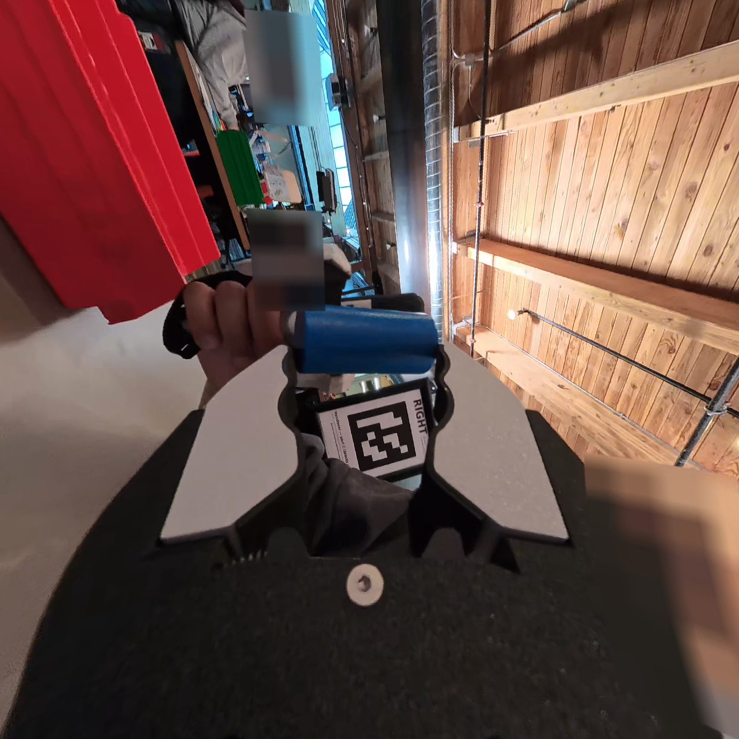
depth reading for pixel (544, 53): 269 cm
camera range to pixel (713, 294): 204 cm
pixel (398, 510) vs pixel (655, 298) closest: pixel (398, 510)
